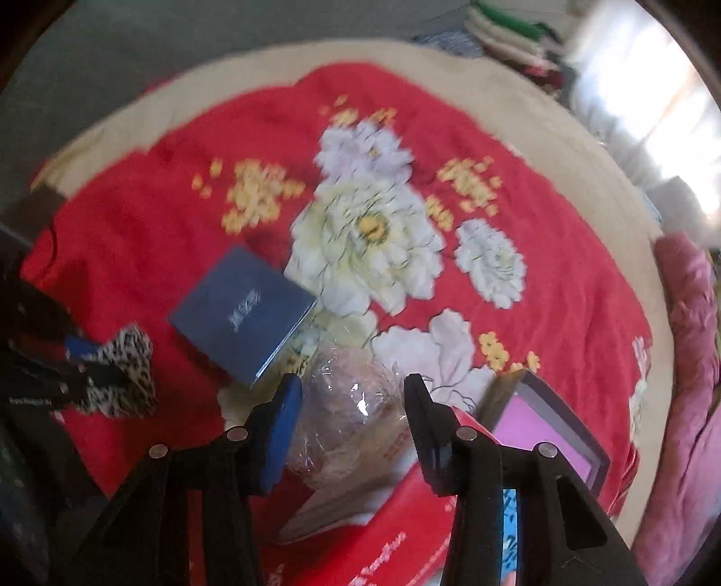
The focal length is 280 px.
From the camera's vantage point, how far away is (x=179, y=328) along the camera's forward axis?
0.488 ft

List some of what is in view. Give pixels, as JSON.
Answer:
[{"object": "crumpled clear plastic bag", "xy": [355, 419]}]

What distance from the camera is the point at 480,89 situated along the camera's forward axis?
0.56 metres

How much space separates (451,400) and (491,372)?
0.06 meters

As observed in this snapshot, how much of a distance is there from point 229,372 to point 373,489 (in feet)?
0.34

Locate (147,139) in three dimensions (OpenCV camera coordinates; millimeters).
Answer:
(-305, -249, 265)

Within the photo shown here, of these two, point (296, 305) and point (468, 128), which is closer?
point (296, 305)

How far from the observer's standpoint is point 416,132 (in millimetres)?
357

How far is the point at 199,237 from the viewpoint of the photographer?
0.23 meters

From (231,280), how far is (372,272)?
12.8 cm

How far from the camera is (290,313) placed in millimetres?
171

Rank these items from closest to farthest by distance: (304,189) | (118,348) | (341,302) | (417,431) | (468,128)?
(417,431) < (118,348) < (341,302) < (304,189) < (468,128)

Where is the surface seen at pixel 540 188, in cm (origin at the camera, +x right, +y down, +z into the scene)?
(32.1, -20.8, 37.0)

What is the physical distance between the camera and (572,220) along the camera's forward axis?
1.198 feet

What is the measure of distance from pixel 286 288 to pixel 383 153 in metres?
0.26

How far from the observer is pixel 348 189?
29.5 centimetres

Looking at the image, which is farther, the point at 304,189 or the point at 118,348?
the point at 304,189

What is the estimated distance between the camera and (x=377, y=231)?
0.27 m
